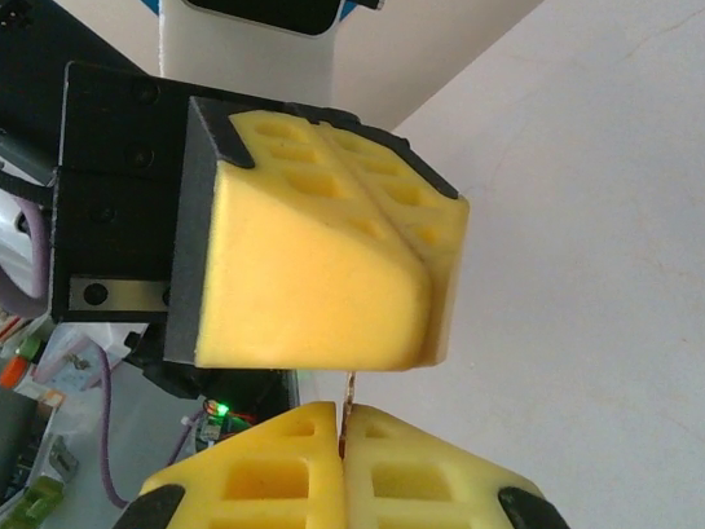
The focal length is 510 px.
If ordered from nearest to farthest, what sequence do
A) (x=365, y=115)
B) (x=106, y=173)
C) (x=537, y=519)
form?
1. (x=537, y=519)
2. (x=106, y=173)
3. (x=365, y=115)

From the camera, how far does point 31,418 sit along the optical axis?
927mm

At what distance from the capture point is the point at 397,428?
81 mm

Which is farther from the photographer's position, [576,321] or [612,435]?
[576,321]

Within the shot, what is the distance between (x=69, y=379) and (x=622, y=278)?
0.81 metres

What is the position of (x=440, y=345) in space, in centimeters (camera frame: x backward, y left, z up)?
(-7.3, -1.2, -1.1)

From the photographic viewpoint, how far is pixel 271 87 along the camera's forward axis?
141mm

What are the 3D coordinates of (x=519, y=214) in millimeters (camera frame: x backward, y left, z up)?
(-416, -135, 41)

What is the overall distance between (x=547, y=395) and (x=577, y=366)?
25 mm

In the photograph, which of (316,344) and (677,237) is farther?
(677,237)

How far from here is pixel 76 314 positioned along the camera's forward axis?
0.13 meters

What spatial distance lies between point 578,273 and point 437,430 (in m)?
0.14

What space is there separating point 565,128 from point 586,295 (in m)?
0.17

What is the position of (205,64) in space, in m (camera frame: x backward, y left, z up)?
(-0.133, 0.039, 0.054)

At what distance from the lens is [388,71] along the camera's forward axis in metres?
0.64

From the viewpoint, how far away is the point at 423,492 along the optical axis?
0.244ft

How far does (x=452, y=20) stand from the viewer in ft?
2.01

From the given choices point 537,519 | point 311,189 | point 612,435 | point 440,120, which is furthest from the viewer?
point 440,120

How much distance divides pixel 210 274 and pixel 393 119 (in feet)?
2.11

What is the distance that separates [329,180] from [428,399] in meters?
0.32

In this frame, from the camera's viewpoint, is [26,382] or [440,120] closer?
[440,120]

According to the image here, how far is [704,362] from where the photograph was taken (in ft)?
0.89

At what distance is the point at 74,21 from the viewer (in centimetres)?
17.8
